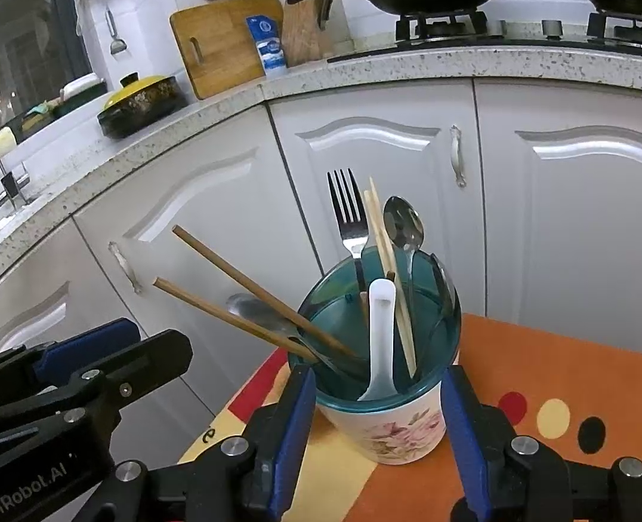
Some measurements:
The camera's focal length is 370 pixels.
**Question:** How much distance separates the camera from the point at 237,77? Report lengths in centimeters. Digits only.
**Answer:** 96.5

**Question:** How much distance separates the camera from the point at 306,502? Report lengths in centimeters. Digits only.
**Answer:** 26.4

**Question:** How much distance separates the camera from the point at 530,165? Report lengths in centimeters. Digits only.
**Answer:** 49.0

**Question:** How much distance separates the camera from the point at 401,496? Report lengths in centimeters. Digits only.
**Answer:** 24.6

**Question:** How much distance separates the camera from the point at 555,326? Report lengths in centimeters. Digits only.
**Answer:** 62.4

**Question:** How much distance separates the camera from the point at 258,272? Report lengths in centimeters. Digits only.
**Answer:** 84.0

